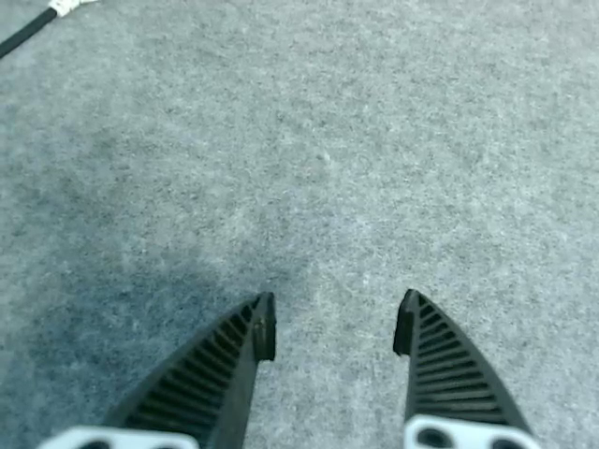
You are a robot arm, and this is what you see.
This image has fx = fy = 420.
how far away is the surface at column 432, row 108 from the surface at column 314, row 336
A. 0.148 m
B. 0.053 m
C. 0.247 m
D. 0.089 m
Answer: A. 0.148 m
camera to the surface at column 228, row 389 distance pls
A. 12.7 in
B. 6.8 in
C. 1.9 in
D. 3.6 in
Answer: D. 3.6 in
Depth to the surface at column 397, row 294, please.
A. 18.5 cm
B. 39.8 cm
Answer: A. 18.5 cm
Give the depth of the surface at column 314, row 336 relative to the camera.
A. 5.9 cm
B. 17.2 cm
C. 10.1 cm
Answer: B. 17.2 cm
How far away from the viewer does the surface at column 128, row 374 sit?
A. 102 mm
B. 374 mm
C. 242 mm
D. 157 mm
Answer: D. 157 mm
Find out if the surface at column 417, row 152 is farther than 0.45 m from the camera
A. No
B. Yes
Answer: A. No
